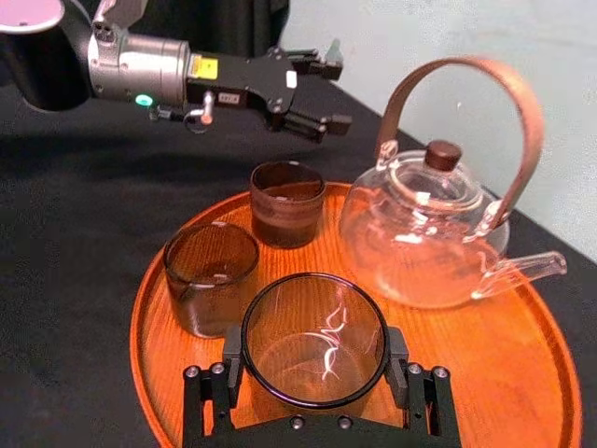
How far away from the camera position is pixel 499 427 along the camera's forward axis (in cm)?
23.9

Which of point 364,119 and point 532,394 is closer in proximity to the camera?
point 532,394

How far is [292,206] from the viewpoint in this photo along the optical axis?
320mm

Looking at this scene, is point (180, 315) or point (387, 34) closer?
point (180, 315)

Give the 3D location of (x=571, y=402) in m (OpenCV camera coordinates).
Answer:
(0.181, 0.116, 0.243)

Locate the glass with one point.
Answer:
[314, 341]

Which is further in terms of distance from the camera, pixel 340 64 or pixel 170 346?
pixel 340 64

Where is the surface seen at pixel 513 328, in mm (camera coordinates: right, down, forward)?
(178, 82, 304)

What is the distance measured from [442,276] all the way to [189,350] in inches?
7.75

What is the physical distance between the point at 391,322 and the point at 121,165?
368 millimetres

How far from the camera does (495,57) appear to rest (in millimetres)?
453

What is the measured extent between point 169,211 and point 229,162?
4.87 inches

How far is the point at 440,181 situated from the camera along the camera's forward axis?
28.9 centimetres

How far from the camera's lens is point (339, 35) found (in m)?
0.75

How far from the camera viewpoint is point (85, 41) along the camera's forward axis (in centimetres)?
29.4

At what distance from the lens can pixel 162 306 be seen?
0.29m

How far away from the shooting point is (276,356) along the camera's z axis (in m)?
0.20

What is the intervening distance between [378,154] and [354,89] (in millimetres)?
465
